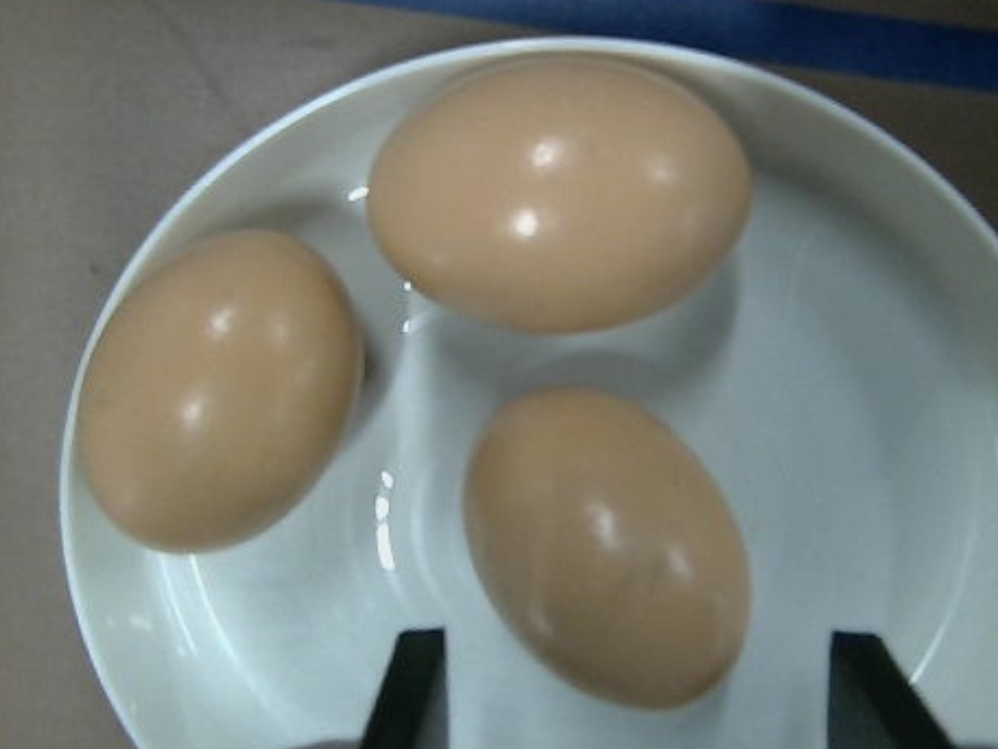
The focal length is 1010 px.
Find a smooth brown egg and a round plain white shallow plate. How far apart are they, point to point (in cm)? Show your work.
Smooth brown egg: pixel (610, 560), depth ~ 16.2 cm
Round plain white shallow plate: pixel (868, 385), depth ~ 18.0 cm
Offset in the image plane ~ 5.5 cm
Depth offset = 18.0 - 16.2 = 1.8 cm
Distance = sqrt(offset in the image plane**2 + depth offset**2) = sqrt(5.5**2 + 1.8**2) = 5.8 cm
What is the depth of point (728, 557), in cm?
17.2
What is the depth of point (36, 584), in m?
0.209
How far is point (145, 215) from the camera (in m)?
0.184
